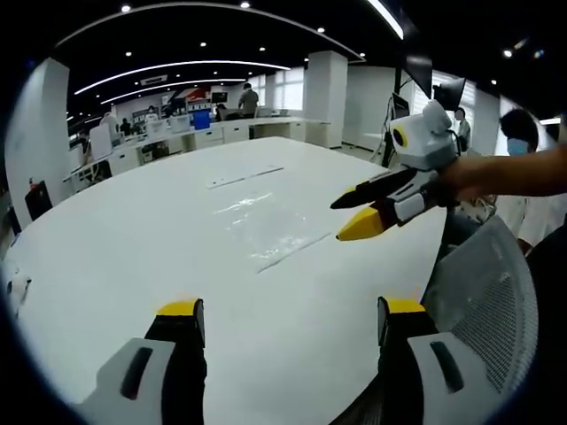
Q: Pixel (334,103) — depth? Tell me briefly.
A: Pixel (334,103) lies at roughly 375.9 cm from the camera.
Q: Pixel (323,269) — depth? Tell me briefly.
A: Pixel (323,269) lies at roughly 29.3 cm from the camera.
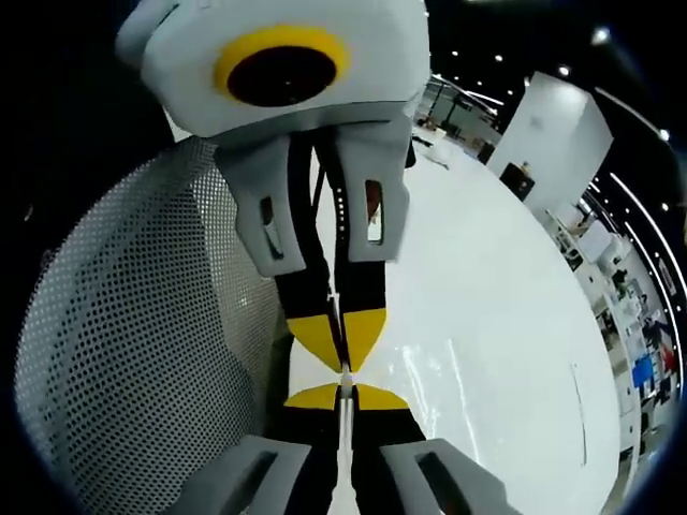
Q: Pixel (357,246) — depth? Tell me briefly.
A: Pixel (357,246) lies at roughly 9.4 cm from the camera.
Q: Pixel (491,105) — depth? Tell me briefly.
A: Pixel (491,105) lies at roughly 328.0 cm from the camera.
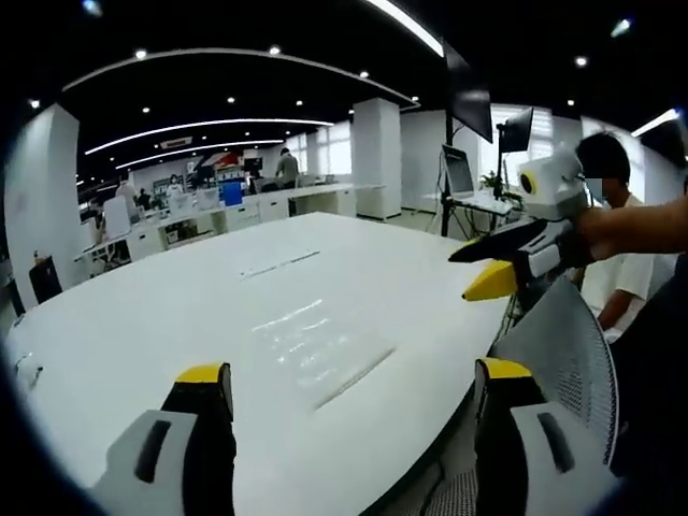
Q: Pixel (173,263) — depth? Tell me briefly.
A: Pixel (173,263) lies at roughly 70.1 cm from the camera.
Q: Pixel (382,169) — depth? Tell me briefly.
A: Pixel (382,169) lies at roughly 419.0 cm from the camera.
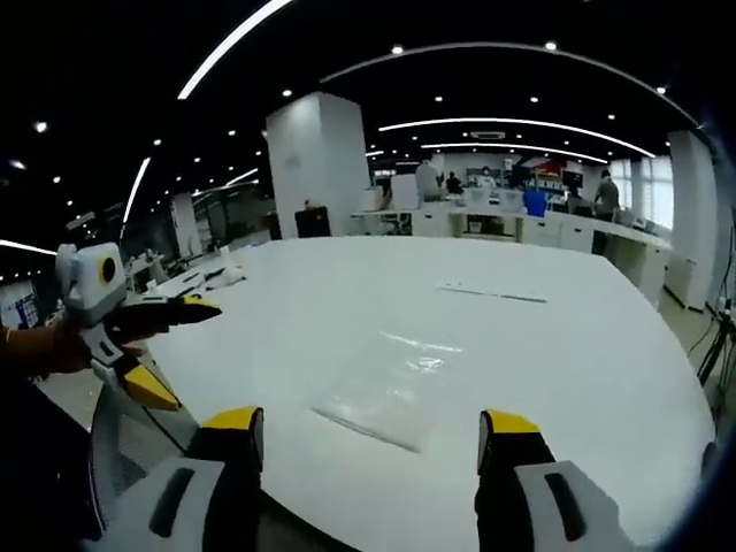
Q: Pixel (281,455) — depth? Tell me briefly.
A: Pixel (281,455) lies at roughly 23.3 cm from the camera.
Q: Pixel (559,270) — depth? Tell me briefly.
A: Pixel (559,270) lies at roughly 65.4 cm from the camera.
